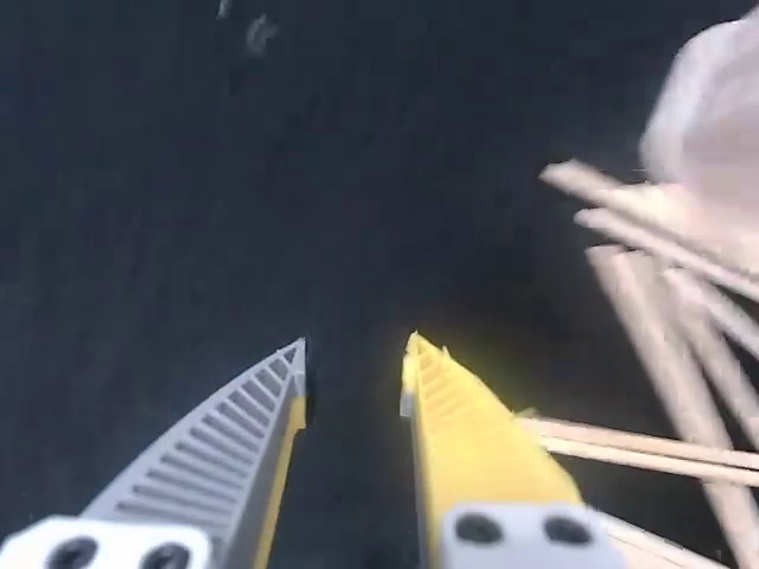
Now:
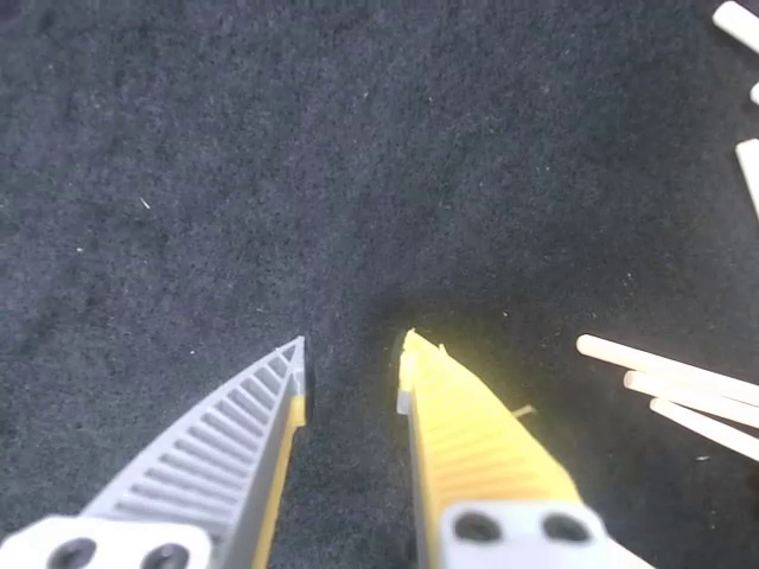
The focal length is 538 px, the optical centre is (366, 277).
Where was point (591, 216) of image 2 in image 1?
[493, 311]
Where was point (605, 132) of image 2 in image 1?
[495, 256]
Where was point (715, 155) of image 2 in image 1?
[571, 267]
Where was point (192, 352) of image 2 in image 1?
hidden
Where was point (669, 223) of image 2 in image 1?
[546, 313]
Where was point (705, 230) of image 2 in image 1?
[571, 317]
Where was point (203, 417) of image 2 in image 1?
on the gripper
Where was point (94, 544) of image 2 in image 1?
on the gripper
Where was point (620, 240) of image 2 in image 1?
[515, 326]
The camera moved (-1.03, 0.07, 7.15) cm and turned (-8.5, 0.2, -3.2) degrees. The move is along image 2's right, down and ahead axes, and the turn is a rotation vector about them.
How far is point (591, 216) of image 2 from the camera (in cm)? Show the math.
Same point in image 1: (493, 311)
Lens distortion: small
Without the rotation = (493, 311) rotated by (8.5, -0.2, 3.2) degrees = (491, 238)
Parallax in x = 491 - 591 = -100 px
Pixels from centre = 491 - 366 = 125 px
Depth = (focal length * move right - pixels from centre * move ahead) / parallax = (538 * (-1.03) - 125 * 7.15) / (-100) = (-554.14 - 893.75) / (-100) = -1447.89 / (-100) = 14.5 cm
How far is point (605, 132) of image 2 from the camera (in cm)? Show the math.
Same point in image 1: (495, 256)
Lens distortion: small
Without the rotation = (495, 256) rotated by (8.5, -0.2, 3.2) degrees = (498, 182)
Parallax in x = 498 - 605 = -107 px
Pixels from centre = 498 - 366 = 132 px
Depth = (focal length * move right - pixels from centre * move ahead) / parallax = (538 * (-1.03) - 132 * 7.15) / (-107) = (-554.14 - 943.8) / (-107) = -1497.94 / (-107) = 14.0 cm
